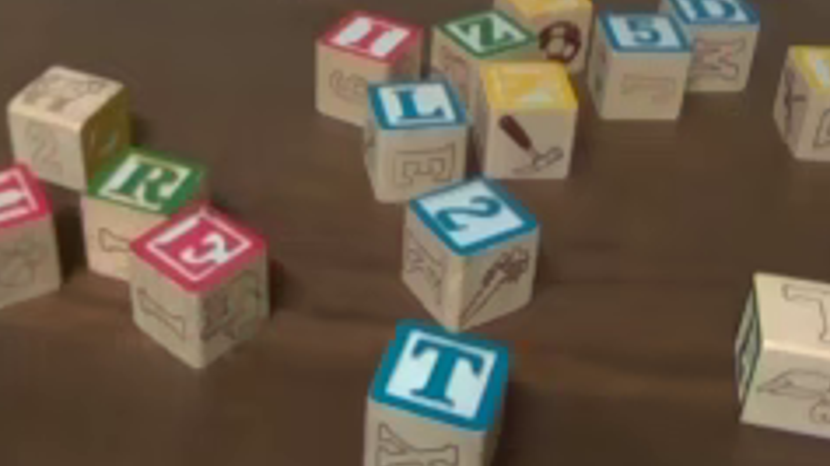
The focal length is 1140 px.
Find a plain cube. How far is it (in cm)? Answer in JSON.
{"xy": [800, 331], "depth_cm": 29.6}
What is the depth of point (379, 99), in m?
0.390
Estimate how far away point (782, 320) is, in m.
0.298
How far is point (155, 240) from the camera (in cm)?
32.8
